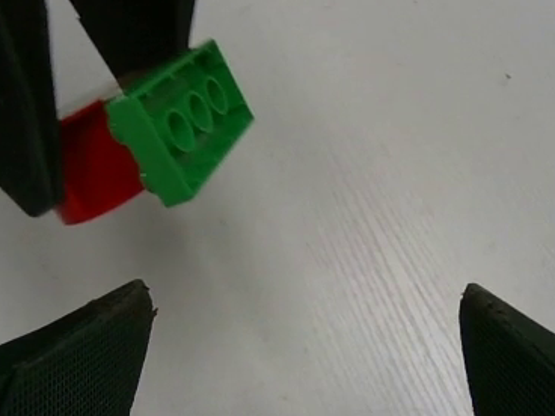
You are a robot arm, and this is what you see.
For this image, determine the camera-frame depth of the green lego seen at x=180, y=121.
17.4cm
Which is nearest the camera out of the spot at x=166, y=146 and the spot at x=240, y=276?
the spot at x=166, y=146
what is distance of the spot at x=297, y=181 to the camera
39.1cm
